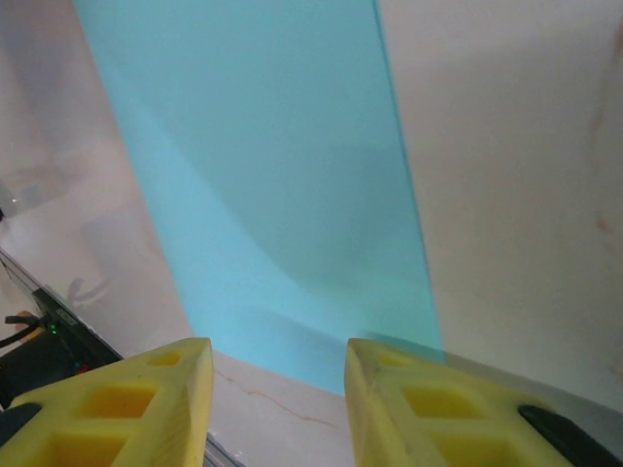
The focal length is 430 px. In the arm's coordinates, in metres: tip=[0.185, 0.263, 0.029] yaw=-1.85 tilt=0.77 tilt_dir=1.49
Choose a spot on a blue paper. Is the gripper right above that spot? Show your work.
Blue paper: pixel (237, 51)
Where the gripper would land: (332, 310)
Error right in the image ≈ -0.030 m
Error up in the image ≈ 0.057 m
Image right, in the arm's axes = (cos(yaw), sin(yaw)) = (cos(-1.85), sin(-1.85)) = (-0.276, -0.961)
Image up, in the arm's axes = (-sin(yaw), cos(yaw)) = (0.961, -0.276)
Move = error right × image right + error up × image up = -0.030 × (-0.276, -0.961) + 0.057 × (0.961, -0.276) = (0.063, 0.013) m
Goal = tip + move = (0.185, 0.263) + (0.063, 0.013) = (0.248, 0.276) m
Length of the move = √(0.063² + 0.013²) = 0.064 m
Lined up (within 0.02 m)? 0.064 ≥ 0.02, so no
